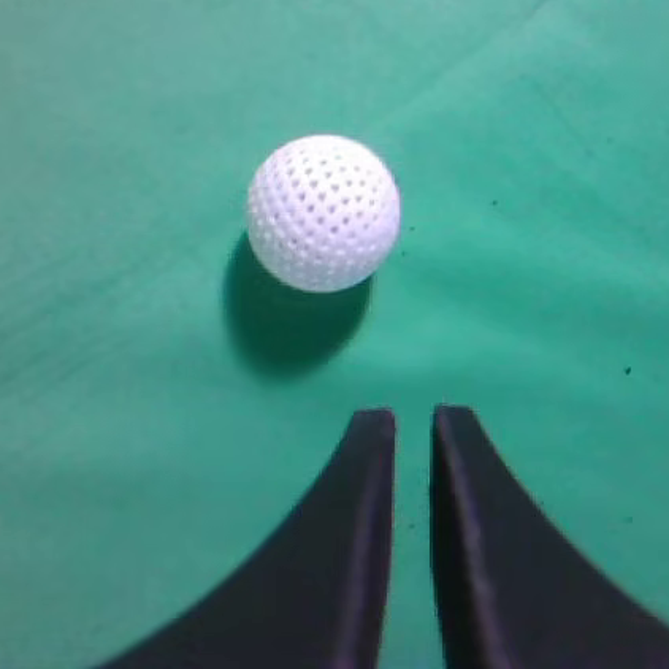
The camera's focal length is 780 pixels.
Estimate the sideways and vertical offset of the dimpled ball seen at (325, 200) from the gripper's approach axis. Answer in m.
left 0.020, up 0.023

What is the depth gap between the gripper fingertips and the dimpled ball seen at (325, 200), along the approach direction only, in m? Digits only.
0.068

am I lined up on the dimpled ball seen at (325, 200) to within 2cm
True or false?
False

